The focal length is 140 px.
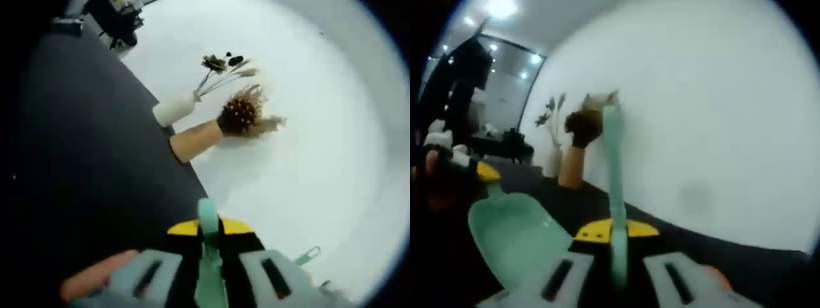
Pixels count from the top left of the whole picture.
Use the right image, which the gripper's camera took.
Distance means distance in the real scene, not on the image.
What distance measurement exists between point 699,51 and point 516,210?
671 mm

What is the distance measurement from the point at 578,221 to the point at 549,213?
0.06m

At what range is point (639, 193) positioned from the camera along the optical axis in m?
0.41

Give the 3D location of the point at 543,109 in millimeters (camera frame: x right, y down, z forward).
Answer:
(-683, -416, 1124)

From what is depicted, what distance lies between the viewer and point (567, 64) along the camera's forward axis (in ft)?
3.18

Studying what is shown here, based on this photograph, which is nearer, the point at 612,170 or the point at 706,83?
the point at 612,170

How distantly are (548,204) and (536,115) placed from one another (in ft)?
4.31

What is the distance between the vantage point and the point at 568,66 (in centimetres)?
95.0

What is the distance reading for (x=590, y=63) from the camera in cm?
72.8

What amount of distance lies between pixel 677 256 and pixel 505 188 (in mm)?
385

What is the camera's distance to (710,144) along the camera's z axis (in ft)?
0.97

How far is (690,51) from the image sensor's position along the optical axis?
337 millimetres

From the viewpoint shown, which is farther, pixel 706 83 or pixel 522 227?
pixel 706 83

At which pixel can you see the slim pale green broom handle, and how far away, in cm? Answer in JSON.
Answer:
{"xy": [614, 187], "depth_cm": 8.2}

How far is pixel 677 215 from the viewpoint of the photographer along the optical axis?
1.067 feet

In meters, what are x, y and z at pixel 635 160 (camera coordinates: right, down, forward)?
(0.065, 0.020, 0.440)

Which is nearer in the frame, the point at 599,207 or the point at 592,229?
the point at 592,229

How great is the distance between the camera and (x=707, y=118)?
0.31m
